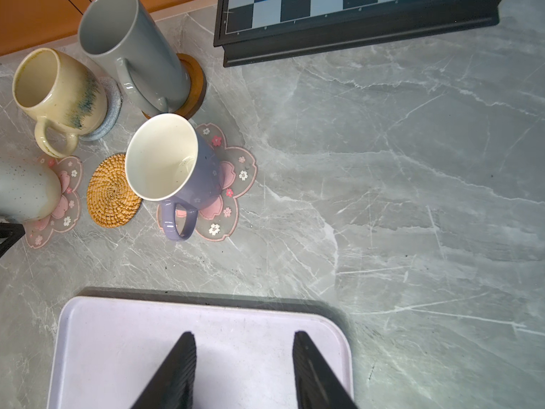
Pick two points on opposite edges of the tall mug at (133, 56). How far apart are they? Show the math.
Actual span ≈ 7.6 cm
Opposite edges: (108, 74), (163, 35)
Apparent span = √((163 - 108)² + (74 - 35)²) = 67 px
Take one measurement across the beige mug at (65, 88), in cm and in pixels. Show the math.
Actual span ≈ 9.7 cm
Opposite edges: (34, 120), (87, 67)
Apparent span = √((87 - 34)² + (120 - 67)²) = 75 px
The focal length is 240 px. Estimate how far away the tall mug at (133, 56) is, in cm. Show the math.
Distance from the camera = focal length × actual span / apparent span = 240 × 7.6 / 67 = 27.2 cm
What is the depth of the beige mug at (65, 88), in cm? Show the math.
Distance from the camera = focal length × actual span / apparent span = 240 × 9.7 / 75 = 31.0 cm
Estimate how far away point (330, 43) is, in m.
0.301
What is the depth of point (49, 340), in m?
0.355
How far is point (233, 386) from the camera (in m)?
0.267
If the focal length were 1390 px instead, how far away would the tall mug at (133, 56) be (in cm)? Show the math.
Distance from the camera = focal length × actual span / apparent span = 1390 × 7.6 / 67 = 157.7 cm
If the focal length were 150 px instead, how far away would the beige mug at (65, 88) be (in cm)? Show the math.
Distance from the camera = focal length × actual span / apparent span = 150 × 9.7 / 75 = 19.4 cm
